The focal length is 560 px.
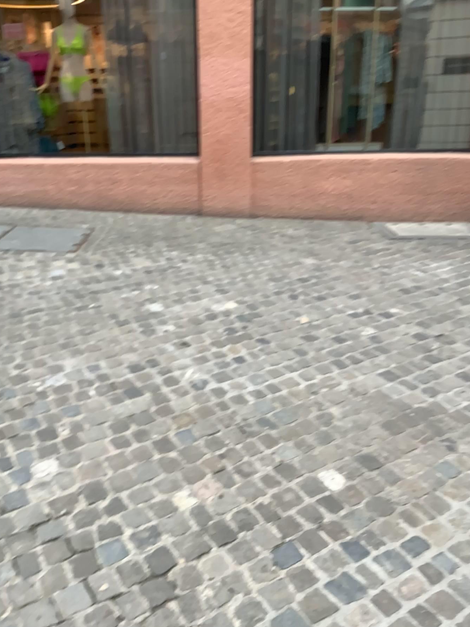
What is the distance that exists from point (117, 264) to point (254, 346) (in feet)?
5.05

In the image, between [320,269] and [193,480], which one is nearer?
[193,480]

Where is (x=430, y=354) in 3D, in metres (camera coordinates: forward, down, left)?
(3.06, 0.22, -1.06)

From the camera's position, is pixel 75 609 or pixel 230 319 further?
pixel 230 319

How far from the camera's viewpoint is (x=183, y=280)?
3.90 metres

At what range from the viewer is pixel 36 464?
2194mm

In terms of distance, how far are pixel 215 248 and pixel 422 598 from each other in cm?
323

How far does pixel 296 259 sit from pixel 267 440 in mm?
2214

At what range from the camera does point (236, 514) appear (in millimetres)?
2005

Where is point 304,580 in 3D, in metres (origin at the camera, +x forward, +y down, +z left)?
(1.77, 0.83, -0.22)

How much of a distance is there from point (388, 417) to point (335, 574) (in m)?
0.92

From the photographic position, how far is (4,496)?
2044 millimetres

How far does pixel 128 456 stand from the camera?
226 cm

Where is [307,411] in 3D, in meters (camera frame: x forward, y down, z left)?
(2.57, 0.45, -0.33)

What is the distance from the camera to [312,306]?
3566mm

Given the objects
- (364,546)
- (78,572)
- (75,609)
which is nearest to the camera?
(75,609)

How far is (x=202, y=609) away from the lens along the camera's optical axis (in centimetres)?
167

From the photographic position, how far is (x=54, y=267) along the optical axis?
4.09m

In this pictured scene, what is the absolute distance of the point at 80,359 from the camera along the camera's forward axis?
115 inches

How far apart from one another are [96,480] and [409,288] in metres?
2.57

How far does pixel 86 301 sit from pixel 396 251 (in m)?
2.50

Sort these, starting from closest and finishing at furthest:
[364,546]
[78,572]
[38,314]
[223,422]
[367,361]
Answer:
[78,572] → [364,546] → [223,422] → [367,361] → [38,314]
